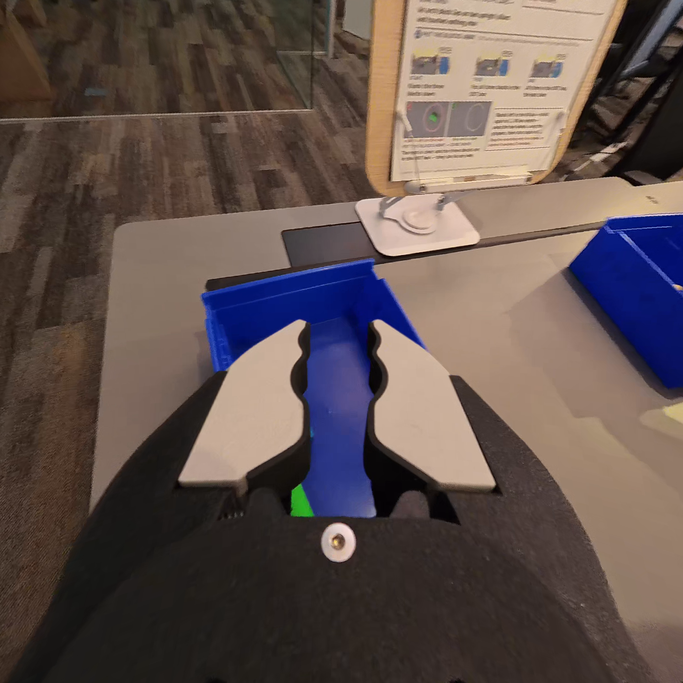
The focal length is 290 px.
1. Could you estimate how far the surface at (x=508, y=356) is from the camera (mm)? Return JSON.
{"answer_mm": 443}
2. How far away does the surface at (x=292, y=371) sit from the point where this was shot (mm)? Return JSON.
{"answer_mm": 95}
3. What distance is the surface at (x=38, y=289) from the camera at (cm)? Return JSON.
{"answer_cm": 124.2}
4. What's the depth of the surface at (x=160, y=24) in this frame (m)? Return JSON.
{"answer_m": 3.107}
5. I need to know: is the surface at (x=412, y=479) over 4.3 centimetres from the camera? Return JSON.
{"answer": true}
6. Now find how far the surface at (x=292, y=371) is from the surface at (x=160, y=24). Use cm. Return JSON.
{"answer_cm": 497.6}
